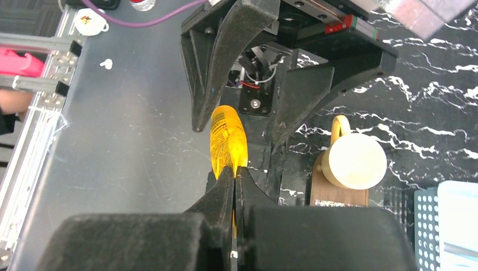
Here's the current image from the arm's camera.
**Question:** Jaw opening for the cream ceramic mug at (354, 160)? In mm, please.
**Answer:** Measured across, the cream ceramic mug at (354, 160) comes to 83 millimeters.

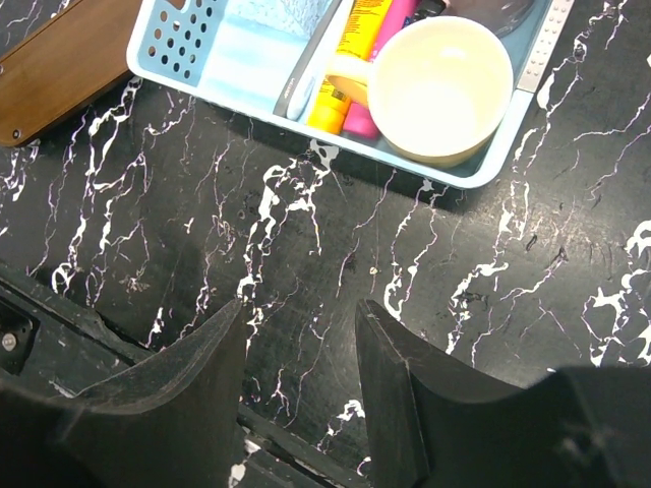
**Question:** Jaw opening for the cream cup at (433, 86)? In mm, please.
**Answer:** Measured across, the cream cup at (433, 86) comes to 79 millimeters.

